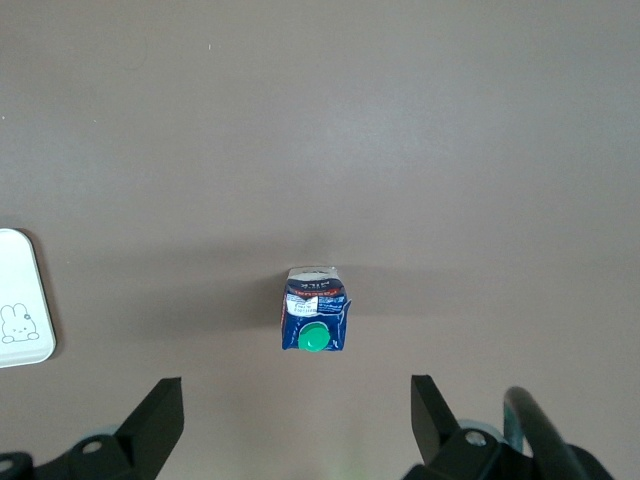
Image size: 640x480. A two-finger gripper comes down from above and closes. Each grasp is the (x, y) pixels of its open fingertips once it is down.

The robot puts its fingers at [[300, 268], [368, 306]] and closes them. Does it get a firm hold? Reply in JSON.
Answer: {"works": false, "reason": "slips"}

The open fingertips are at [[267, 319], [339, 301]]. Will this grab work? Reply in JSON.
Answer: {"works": false, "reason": "finger_hits_object"}

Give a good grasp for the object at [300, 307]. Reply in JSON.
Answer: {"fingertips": [[277, 316], [355, 319]]}

